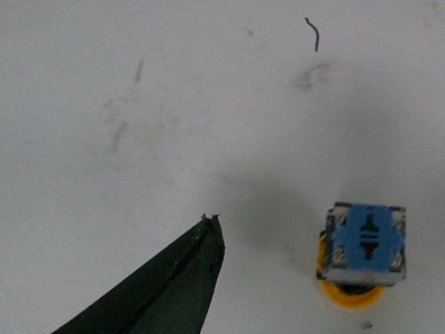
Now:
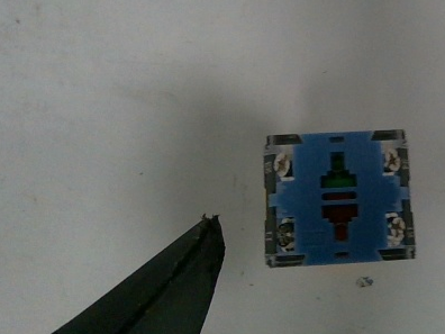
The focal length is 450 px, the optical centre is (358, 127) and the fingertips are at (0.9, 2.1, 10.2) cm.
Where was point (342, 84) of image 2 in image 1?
[363, 190]
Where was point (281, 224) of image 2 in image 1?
[335, 246]
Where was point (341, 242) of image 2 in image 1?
[368, 260]
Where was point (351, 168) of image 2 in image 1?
[376, 223]
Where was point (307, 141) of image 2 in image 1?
[354, 207]
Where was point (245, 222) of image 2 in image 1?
[290, 274]
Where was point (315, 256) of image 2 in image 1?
[355, 265]
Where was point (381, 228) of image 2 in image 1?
[389, 256]
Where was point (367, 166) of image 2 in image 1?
[385, 223]
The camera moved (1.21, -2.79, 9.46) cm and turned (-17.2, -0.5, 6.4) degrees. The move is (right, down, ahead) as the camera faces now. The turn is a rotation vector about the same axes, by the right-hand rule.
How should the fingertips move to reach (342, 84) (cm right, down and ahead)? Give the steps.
Same point in image 1: (363, 190)
Lens distortion: small
Without the rotation = (363, 190) rotated by (17.2, 0.5, -6.4) degrees = (366, 53)
Parallax in y = 53 − 84 = -31 px
Pixels from centre = 53 − 127 = -74 px
Depth = (focal length × move down − pixels from centre × move ahead) / parallax = (450 × (-2.79) − (-74) × 9.46) / (-31) = (-1255.5 − (-700.04)) / (-31) = -555.46 / (-31) = 17.9 cm
Right of the camera = (x − centre x) × depth / focal length = (342 − 358) × 17.9 / 450 = -0.6 cm
Down from the camera = (y − centre y) × depth / focal length = (84 − 127) × 17.9 / 450 = -1.7 cm
From the fingertips = (right, down, depth) − fingertips = (-0.6, -1.7, 17.9) − (0.9, 2.1, 10.2) = (-1.5, -3.8, 7.7) cm
If I closed now, would that point be between the fingertips? no
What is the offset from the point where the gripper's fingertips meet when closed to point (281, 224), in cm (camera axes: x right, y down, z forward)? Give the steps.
Same point in image 1: (335, 246)
Lens distortion: small
Without the rotation = (335, 246) rotated by (17.2, 0.5, -6.4) degrees = (345, 110)
Parallax in y = 110 − 224 = -114 px
Pixels from centre = 110 − 127 = -17 px
Depth = (focal length × move down − pixels from centre × move ahead) / parallax = (450 × (-2.79) − (-17) × 9.46) / (-114) = (-1255.5 − (-160.82)) / (-114) = -1094.68 / (-114) = 9.6 cm
Right of the camera = (x − centre x) × depth / focal length = (281 − 358) × 9.6 / 450 = -1.6 cm
Down from the camera = (y − centre y) × depth / focal length = (224 − 127) × 9.6 / 450 = 2.1 cm
From the fingertips = (right, down, depth) − fingertips = (-1.6, 2.1, 9.6) − (0.9, 2.1, 10.2) = (-2.5, 0.0, -0.6) cm
If I closed now, would that point be between the fingertips? maybe
